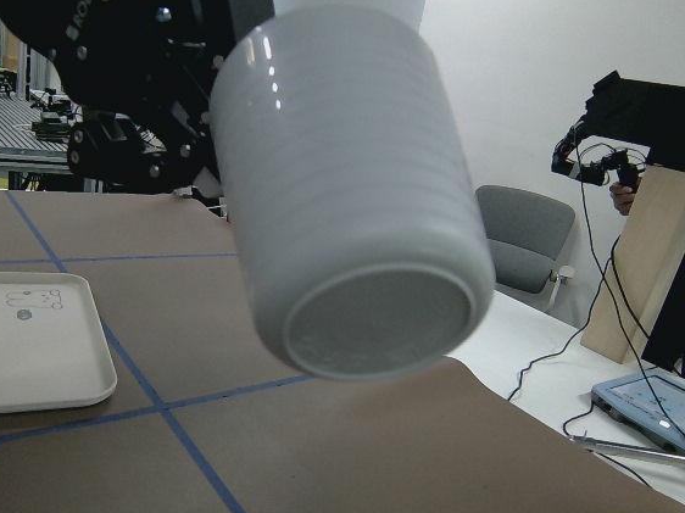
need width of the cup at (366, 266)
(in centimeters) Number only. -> 6.9
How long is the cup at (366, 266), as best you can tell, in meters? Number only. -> 0.116
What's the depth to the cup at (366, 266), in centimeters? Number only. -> 13.7
